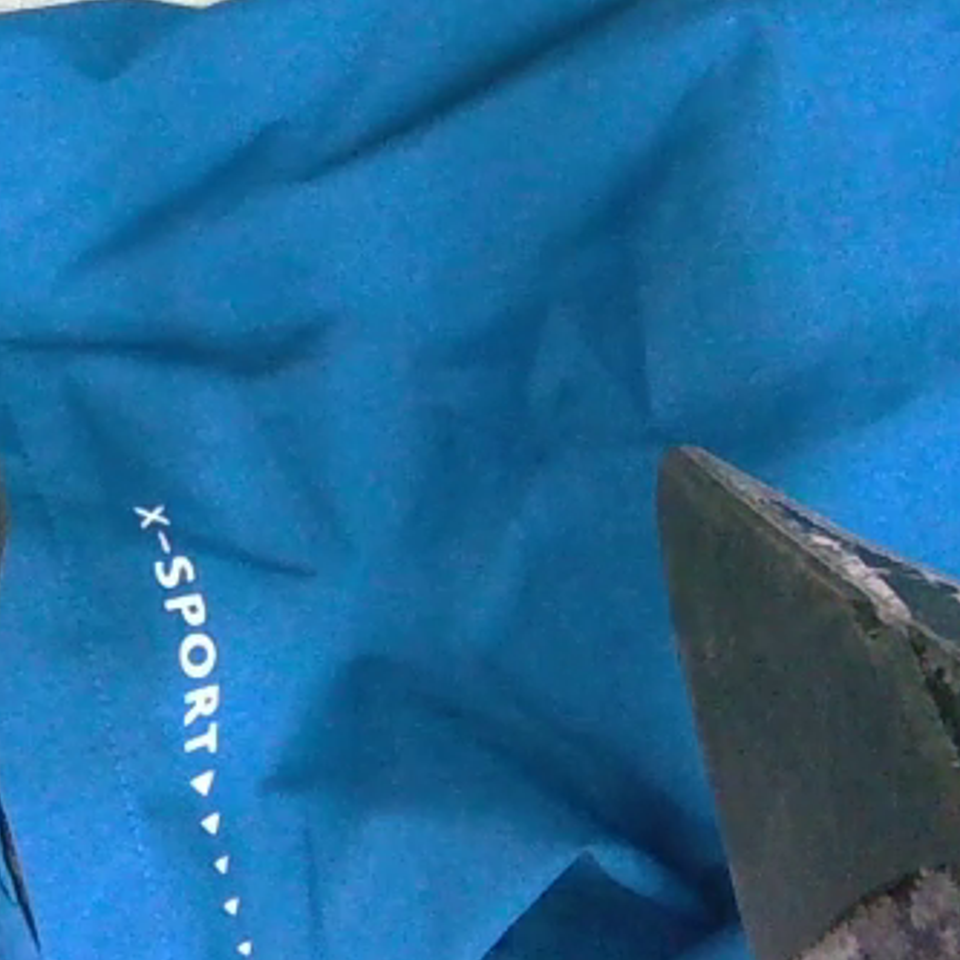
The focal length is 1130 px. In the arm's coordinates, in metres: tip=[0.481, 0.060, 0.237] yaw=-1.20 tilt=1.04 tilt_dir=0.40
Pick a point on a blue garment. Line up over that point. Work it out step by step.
Blue garment: at (554, 278)
Where the gripper would land: (353, 489)
Offset right in the picture ≈ 0.045 m
Offset up in the picture ≈ 0.045 m
Picture right, in the arm's axes = (cos(yaw), sin(yaw)) = (cos(-1.20), sin(-1.20)) = (0.362, -0.932)
Picture up, in the arm's axes = (-sin(yaw), cos(yaw)) = (0.932, 0.362)
Move = offset right × picture right + offset up × picture up = 0.045 × (0.362, -0.932) + 0.045 × (0.932, 0.362) = (0.058, -0.026) m
Goal = tip + move = (0.481, 0.060) + (0.058, -0.026) = (0.539, 0.034) m
Distance to move = √(0.058² + (-0.026)²) = 0.064 m
Lined up before moving (within 0.02 m)? 0.064 ≥ 0.02, so no
